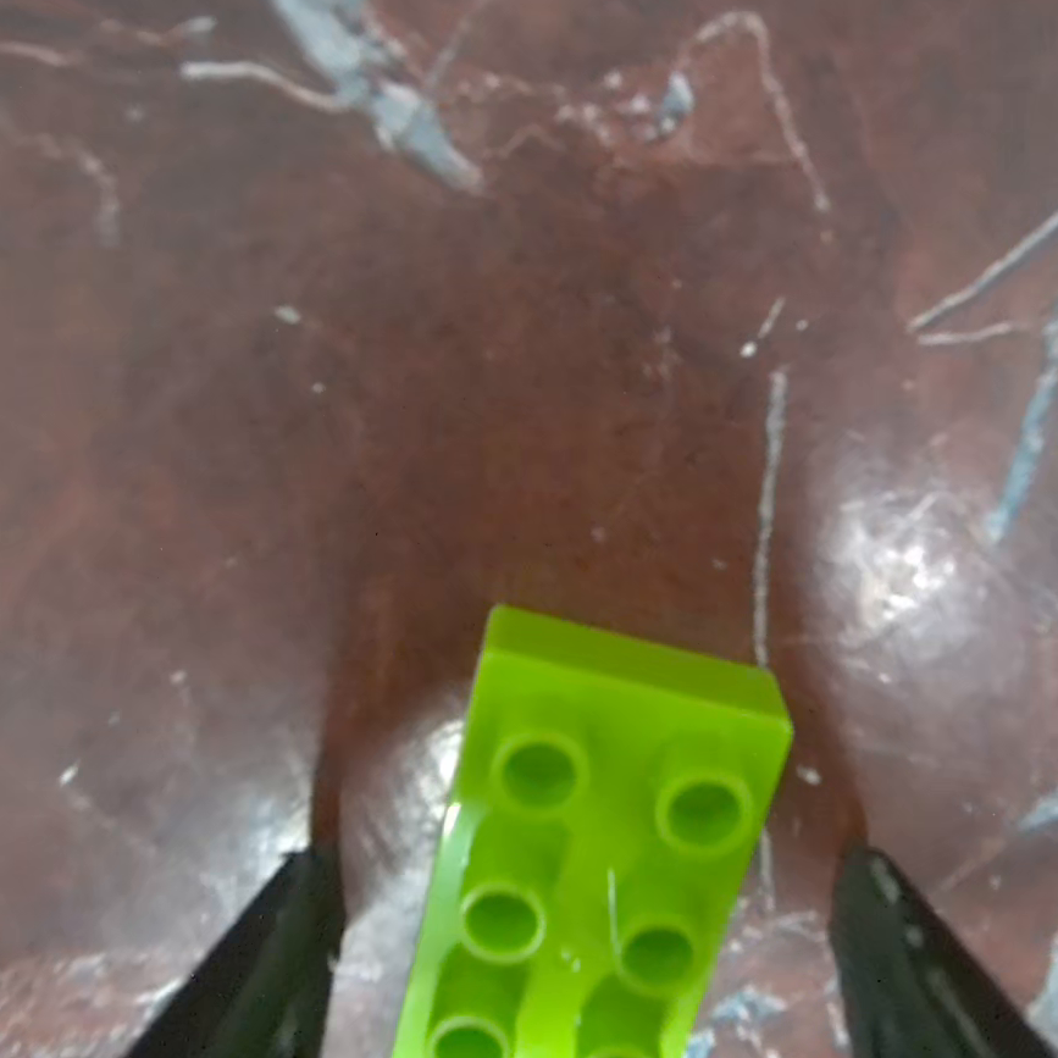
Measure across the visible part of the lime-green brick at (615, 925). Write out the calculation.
True size ≈ 3.0 cm
Endpoints: (430, 881), (718, 950)
Size in pixels = sqrt((718 - 430)^2 + (950 - 881)^2) = 296 px
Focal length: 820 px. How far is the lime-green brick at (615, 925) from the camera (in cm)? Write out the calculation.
Distance from the camera = focal length * true size / size in pixels = 820 * 3.0 / 296 = 8.3 cm
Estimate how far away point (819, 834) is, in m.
0.096
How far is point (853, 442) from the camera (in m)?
0.084
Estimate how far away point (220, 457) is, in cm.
8.5
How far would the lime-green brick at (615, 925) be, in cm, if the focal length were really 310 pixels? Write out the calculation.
Distance from the camera = focal length * true size / size in pixels = 310 * 3.0 / 296 = 3.1 cm
